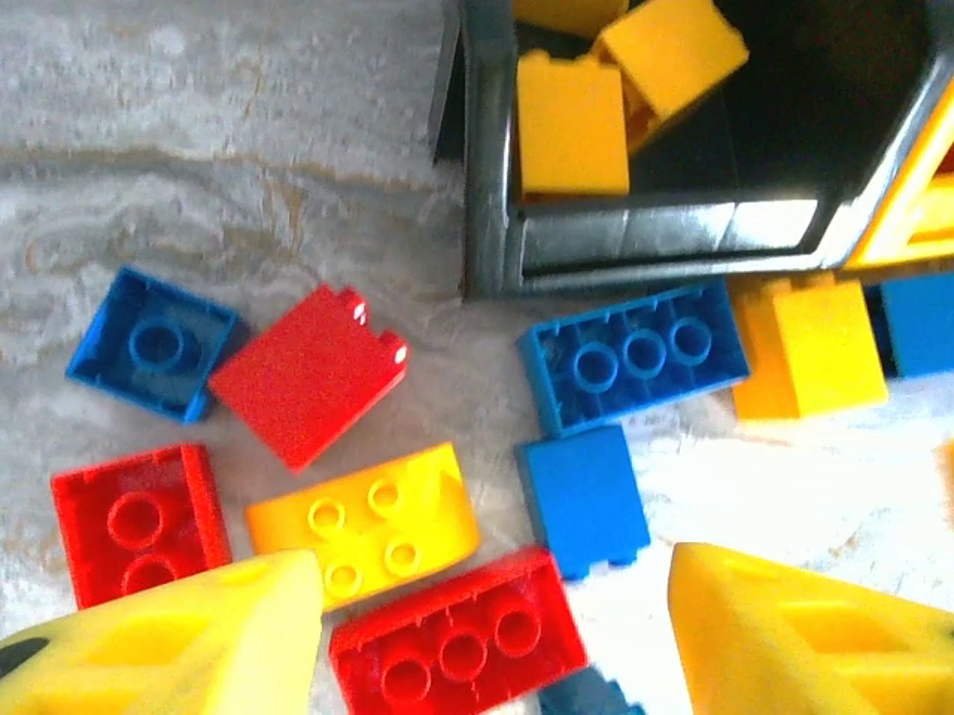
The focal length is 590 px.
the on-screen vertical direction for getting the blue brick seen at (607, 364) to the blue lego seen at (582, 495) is down
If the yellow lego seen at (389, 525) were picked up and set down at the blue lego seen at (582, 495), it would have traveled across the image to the right.
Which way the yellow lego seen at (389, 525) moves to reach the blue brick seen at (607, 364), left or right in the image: right.
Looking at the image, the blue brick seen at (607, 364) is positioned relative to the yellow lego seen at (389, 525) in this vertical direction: up.
